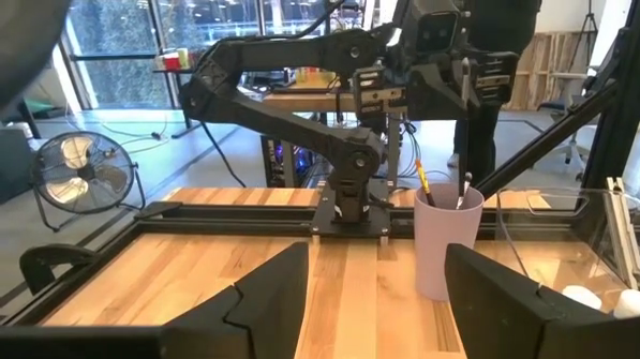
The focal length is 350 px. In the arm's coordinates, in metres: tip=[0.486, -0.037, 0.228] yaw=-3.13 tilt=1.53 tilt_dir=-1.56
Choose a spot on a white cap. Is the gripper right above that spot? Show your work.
White cap: at (637, 304)
Where the gripper would land: below the image
Error right in the image ≈ 0.212 m
Error up in the image ≈ 0.123 m
Image right, in the arm's axes = (cos(yaw), sin(yaw)) = (cos(-3.13), sin(-3.13)) = (-1.000, -0.012)
Image up, in the arm's axes = (-sin(yaw), cos(yaw)) = (0.012, -1.000)
Move = error right × image right + error up × image up = 0.212 × (-1.000, -0.012) + 0.123 × (0.012, -1.000) = (-0.211, -0.126) m
Target = tip + move = (0.486, -0.037) + (-0.211, -0.126) = (0.275, -0.163) m
Length of the move = √((-0.211)² + (-0.126)²) = 0.246 m
Lined up (within 0.02 m)? 0.246 ≥ 0.02, so no
